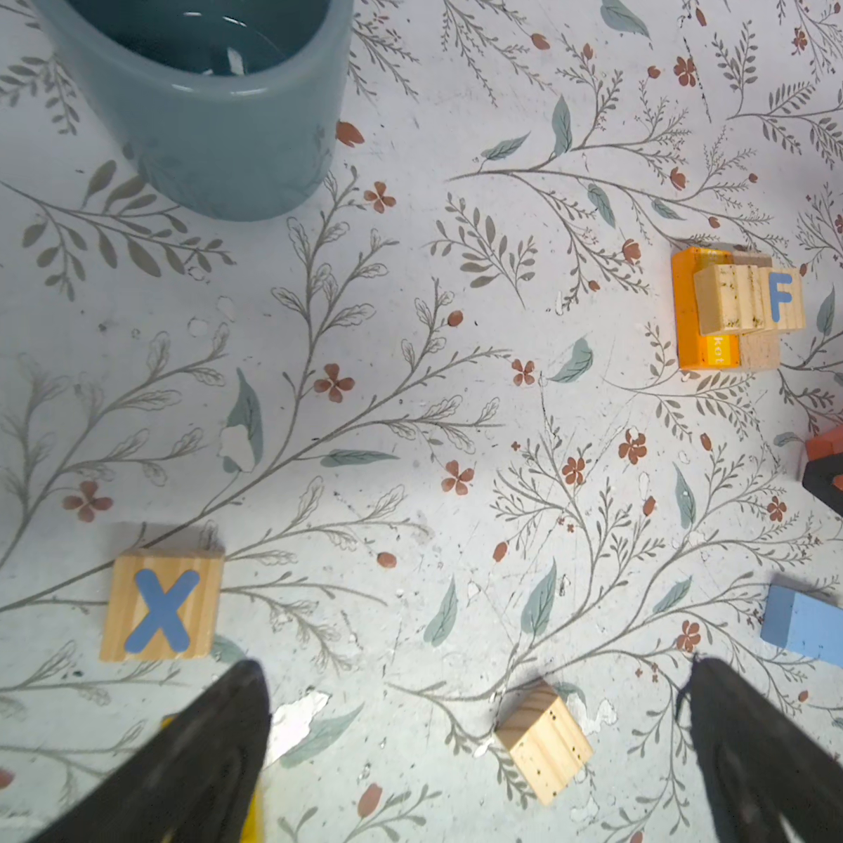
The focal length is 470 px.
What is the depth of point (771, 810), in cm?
7.9
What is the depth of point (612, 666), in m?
0.227
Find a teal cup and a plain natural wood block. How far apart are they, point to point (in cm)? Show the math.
Teal cup: at (212, 83), depth ≈ 11.1 cm
Plain natural wood block: at (545, 742), depth ≈ 19.7 cm
Gap across the image ≈ 21.8 cm
Depth gap = 19.7 − 11.1 = 8.6 cm
Total distance = √(gap across the image² + depth gap²) = √(21.8² + 8.6²) = 23.4 cm
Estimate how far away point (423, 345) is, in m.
0.203
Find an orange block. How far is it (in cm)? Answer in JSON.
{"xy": [704, 353], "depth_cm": 24.4}
